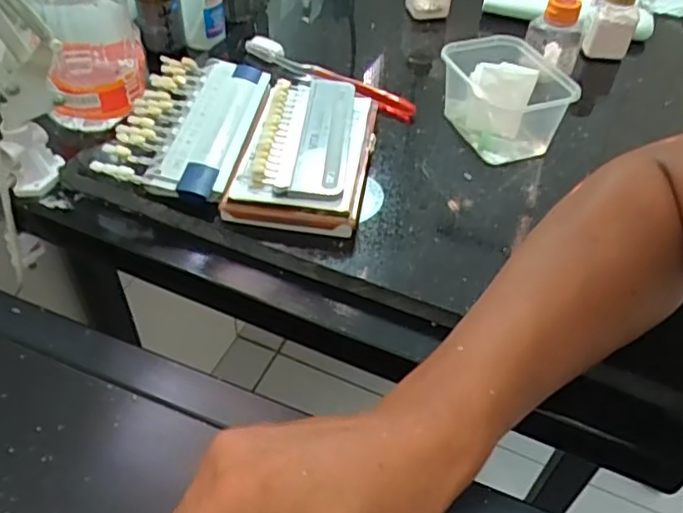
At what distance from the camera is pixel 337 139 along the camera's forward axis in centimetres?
45.9

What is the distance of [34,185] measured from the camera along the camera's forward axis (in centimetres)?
46.8

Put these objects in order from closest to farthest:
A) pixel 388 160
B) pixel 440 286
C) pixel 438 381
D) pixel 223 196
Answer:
pixel 438 381
pixel 440 286
pixel 223 196
pixel 388 160

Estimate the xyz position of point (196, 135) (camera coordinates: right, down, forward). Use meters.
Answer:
(-0.112, -0.094, 0.476)

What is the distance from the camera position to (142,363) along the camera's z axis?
432 mm

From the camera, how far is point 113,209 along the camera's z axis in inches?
18.67

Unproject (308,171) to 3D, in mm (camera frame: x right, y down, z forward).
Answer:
(-23, -61, 436)

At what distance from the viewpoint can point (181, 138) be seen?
472 mm

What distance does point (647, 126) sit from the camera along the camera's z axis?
571 millimetres

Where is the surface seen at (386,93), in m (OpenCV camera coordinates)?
(0.040, -0.143, 0.539)

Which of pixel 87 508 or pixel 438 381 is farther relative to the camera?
pixel 87 508

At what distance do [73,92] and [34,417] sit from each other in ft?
0.863

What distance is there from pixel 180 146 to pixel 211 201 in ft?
0.180

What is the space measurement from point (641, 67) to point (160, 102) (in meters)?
0.484

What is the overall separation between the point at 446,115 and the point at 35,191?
0.343 m

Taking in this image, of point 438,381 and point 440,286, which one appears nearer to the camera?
point 438,381

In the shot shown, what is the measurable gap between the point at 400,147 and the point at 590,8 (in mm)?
292

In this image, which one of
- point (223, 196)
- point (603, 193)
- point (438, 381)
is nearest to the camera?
point (438, 381)

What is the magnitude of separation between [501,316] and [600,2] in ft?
1.510

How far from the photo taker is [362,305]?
42.2 cm

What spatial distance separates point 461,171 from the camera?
0.485m

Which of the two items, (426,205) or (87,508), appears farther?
(426,205)

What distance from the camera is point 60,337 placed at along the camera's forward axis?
44.4 cm
